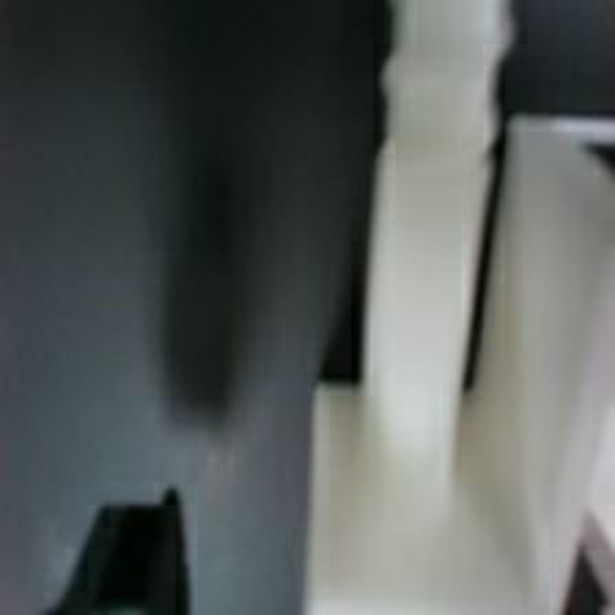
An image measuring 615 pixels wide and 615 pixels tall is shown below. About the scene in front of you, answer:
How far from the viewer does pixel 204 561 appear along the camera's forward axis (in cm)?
9.9

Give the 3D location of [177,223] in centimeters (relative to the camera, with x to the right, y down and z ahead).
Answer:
(-2.4, -0.8, 7.8)

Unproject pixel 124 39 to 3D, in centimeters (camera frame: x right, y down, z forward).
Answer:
(-3.0, -2.4, 7.1)

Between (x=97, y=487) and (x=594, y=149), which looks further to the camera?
(x=97, y=487)

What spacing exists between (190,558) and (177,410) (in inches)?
0.89

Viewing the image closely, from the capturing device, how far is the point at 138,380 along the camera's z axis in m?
0.09

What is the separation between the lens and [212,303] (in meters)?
0.08

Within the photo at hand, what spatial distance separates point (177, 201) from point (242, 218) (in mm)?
12

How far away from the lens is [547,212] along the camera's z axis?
7.3cm

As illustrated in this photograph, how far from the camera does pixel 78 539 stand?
98 mm

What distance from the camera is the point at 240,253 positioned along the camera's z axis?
0.08 metres

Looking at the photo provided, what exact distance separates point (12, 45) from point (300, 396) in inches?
2.38

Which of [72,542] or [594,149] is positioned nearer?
[594,149]

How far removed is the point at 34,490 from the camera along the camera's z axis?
0.310 feet

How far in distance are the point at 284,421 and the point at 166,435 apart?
0.081 ft

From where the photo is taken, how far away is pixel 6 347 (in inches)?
3.37

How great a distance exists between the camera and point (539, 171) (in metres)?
0.07

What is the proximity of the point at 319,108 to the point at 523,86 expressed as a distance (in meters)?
0.03

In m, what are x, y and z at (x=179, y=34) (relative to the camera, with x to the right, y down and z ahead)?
(-0.021, -0.024, 0.070)

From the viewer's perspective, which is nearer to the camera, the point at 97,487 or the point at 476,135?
the point at 476,135

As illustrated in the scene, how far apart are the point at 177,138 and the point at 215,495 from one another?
0.144ft
